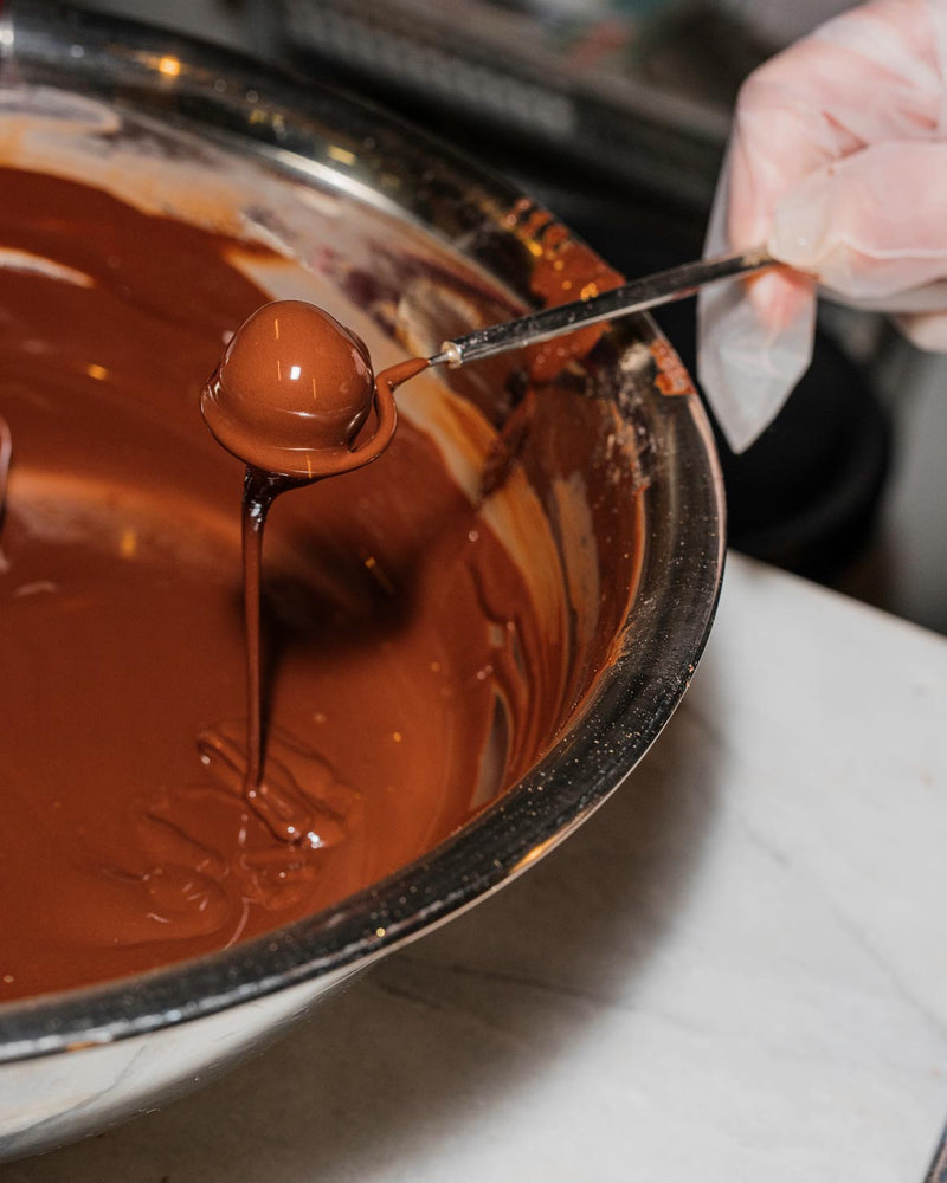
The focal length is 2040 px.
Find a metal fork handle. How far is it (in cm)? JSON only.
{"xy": [601, 306], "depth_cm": 37.2}
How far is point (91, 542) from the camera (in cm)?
44.8
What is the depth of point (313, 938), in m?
0.272
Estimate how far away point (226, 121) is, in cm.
42.9
